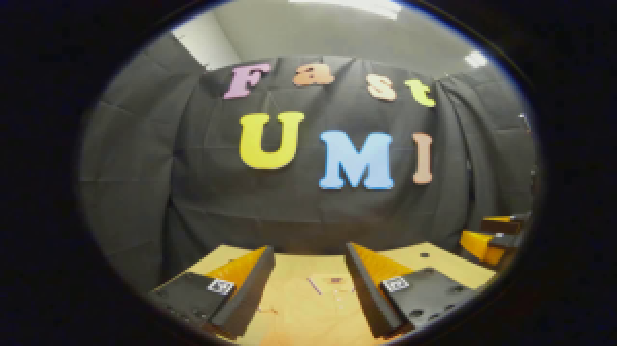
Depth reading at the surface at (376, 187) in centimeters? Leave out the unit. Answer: 49.7
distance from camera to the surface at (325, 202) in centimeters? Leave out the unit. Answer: 49.6
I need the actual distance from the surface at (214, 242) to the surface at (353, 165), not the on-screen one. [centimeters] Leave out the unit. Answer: 63.3
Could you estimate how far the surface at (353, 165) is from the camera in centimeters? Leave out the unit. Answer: 49.9
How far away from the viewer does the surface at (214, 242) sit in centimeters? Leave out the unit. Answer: 48.5
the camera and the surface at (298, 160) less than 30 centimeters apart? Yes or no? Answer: No.
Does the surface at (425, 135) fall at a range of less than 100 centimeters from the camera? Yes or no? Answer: Yes.
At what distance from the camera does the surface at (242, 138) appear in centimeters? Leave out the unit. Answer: 49.6
